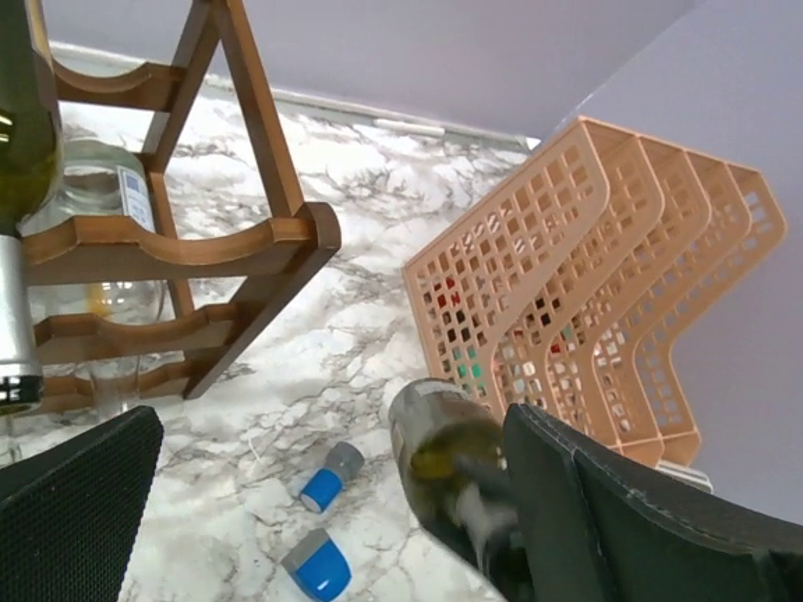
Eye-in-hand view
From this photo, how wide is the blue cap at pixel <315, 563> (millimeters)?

43

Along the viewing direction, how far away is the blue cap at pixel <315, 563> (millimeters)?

506

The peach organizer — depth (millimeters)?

628

